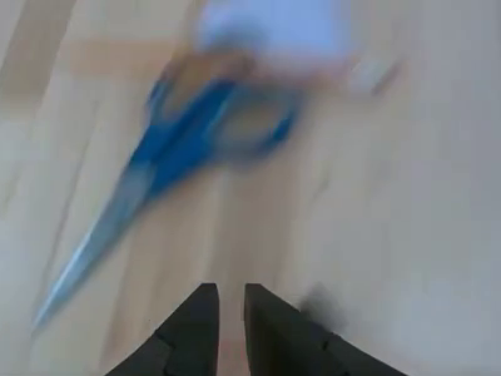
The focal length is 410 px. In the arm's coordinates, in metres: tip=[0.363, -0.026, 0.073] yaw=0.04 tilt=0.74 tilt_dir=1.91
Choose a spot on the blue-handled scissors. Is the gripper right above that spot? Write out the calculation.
Blue-handled scissors: at (233, 119)
Where the gripper would land: (264, 328)
Error right in the picture ≈ -0.010 m
Error up in the picture ≈ 0.110 m
Picture right, in the arm's axes = (cos(yaw), sin(yaw)) = (cos(0.04), sin(0.04)) = (0.999, 0.040)
Picture up, in the arm's axes = (-sin(yaw), cos(yaw)) = (-0.040, 0.999)
Move = error right · picture right + error up · picture up = -0.010 · (0.999, 0.040) + 0.110 · (-0.040, 0.999) = (-0.014, 0.109) m
Target = tip + move = (0.363, -0.026) + (-0.014, 0.109) = (0.349, 0.083) m
Distance to move = √((-0.014)² + 0.109²) = 0.110 m
Lined up (within 0.02 m)? 0.110 ≥ 0.02, so no
